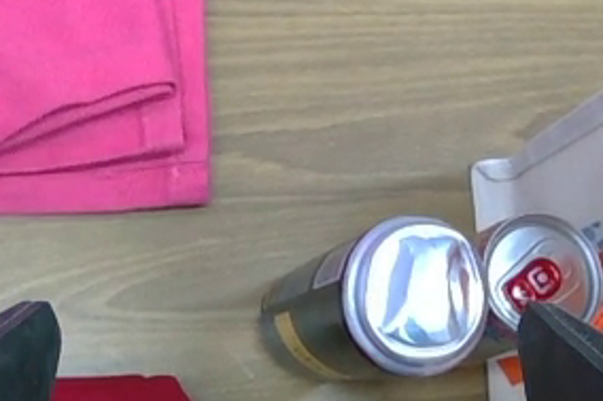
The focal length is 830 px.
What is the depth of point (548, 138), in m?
0.409
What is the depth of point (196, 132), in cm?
41.8
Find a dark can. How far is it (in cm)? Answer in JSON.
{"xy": [387, 302], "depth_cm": 28.2}
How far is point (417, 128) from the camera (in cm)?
47.0
